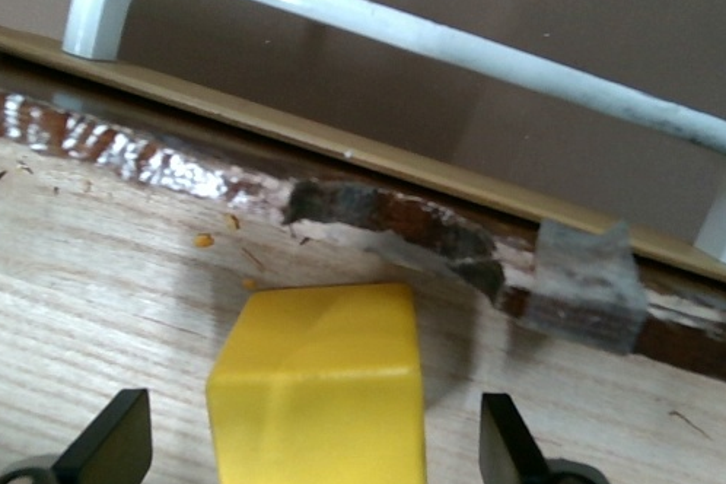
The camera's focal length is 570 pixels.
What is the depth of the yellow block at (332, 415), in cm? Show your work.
Physical size ≈ 4.9 cm
Edges: (211, 421), (422, 412)
Apparent size = √((422 - 211)² + (421 - 412)²) = 211 px
Distance = focal length × physical size / apparent size = 570 × 4.9 / 211 = 13.2 cm
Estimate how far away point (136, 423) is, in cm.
14.1
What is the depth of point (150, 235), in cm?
17.3
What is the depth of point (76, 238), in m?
0.174
